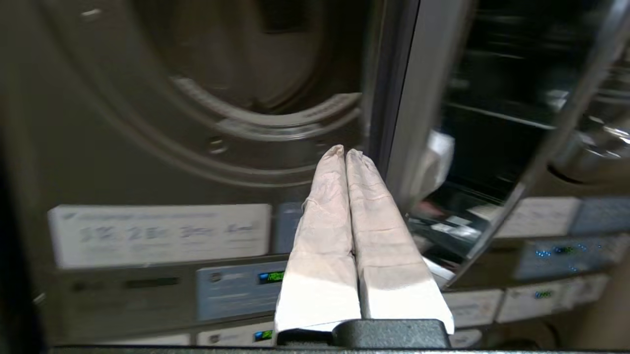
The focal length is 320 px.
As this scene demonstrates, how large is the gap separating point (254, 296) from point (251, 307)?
0.077ft

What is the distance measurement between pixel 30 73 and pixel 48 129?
6.2 cm

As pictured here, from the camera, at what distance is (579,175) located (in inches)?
28.01

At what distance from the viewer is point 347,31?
19.31 inches

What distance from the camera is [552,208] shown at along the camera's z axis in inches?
28.68

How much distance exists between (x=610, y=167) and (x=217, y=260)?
2.850 ft

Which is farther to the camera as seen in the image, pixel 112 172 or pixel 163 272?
pixel 163 272

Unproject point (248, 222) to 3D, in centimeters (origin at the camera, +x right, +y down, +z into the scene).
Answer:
(-10.6, 6.7, 50.6)

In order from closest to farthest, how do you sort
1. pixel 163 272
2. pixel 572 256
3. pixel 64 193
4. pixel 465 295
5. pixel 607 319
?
pixel 64 193 → pixel 163 272 → pixel 465 295 → pixel 572 256 → pixel 607 319

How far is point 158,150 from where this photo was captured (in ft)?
1.417

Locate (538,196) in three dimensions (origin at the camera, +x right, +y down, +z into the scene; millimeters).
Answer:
(482, 36, 698)

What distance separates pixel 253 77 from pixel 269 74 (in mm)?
25

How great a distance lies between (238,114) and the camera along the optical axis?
477 mm

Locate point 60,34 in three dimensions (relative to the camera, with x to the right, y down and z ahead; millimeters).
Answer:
(-286, -164, 361)

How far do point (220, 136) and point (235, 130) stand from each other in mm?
24

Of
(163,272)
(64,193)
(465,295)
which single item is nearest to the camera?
(64,193)

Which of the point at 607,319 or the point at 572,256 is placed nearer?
the point at 572,256

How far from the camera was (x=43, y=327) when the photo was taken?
1.584 feet

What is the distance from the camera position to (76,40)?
14.53 inches

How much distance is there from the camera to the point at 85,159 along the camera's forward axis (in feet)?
1.323

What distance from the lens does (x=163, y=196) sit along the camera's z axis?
1.472 ft

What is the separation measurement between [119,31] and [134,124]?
111mm
